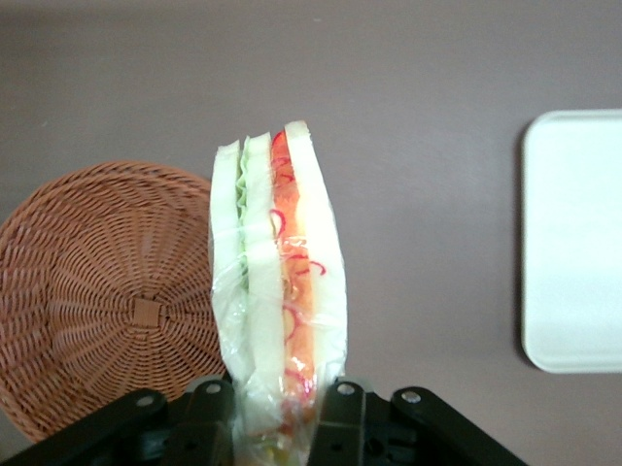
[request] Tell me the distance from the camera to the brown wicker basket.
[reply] 374 millimeters
